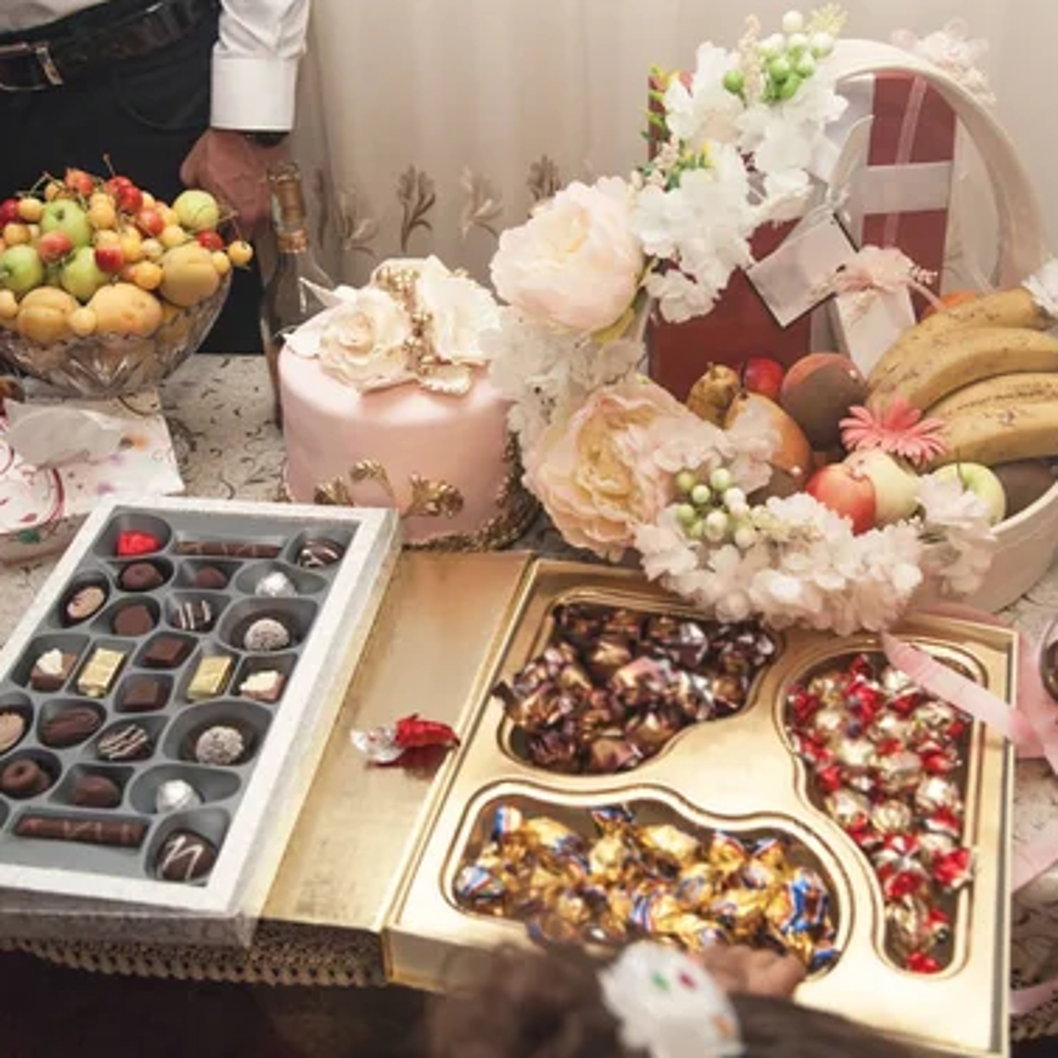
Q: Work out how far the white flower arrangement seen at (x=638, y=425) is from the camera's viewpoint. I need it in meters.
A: 1.356
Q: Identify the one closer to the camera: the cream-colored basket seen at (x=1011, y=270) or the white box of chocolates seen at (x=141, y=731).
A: white box of chocolates
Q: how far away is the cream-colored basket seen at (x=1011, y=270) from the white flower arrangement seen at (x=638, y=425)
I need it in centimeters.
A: 32.5
